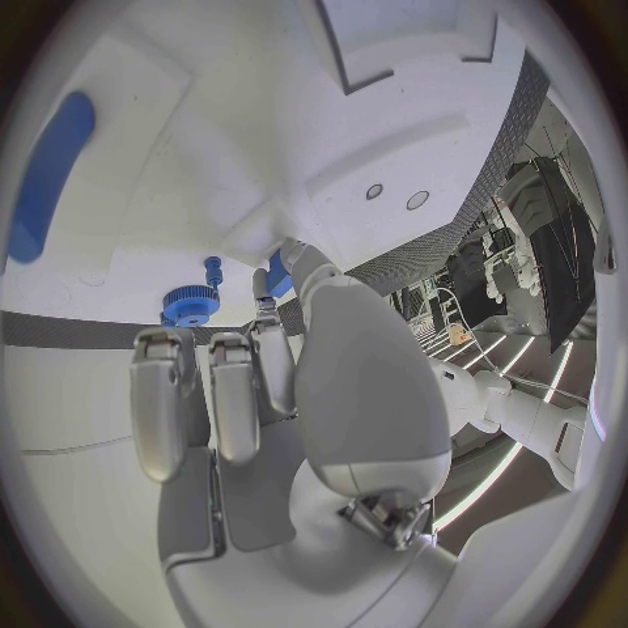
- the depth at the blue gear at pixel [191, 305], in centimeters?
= 15.3
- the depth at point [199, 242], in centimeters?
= 10.8
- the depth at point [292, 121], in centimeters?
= 6.2
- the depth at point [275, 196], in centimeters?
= 9.9
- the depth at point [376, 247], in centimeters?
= 19.9
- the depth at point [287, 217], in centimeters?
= 11.8
